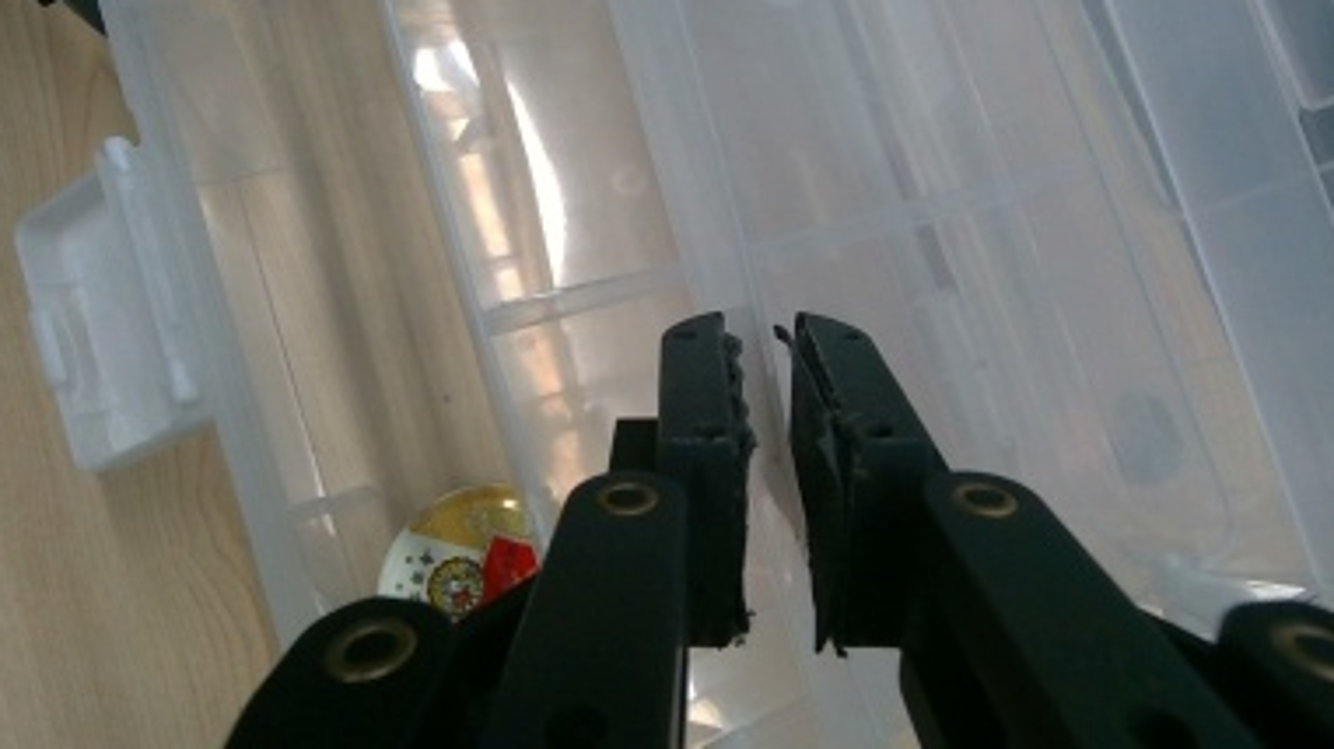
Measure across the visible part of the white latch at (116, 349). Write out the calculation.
Actual size ≈ 6.9 cm
Endpoints: (85, 181), (136, 457)
Size in pixels = √((136 - 85)² + (457 - 181)²) = 281 px
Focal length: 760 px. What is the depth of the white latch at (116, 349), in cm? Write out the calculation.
Distance from the camera = focal length × actual size / size in pixels = 760 × 6.9 / 281 = 18.7 cm
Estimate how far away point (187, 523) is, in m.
0.239
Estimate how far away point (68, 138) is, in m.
0.250
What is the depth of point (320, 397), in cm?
25.9
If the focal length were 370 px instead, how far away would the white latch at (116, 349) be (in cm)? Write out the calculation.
Distance from the camera = focal length × actual size / size in pixels = 370 × 6.9 / 281 = 9.1 cm
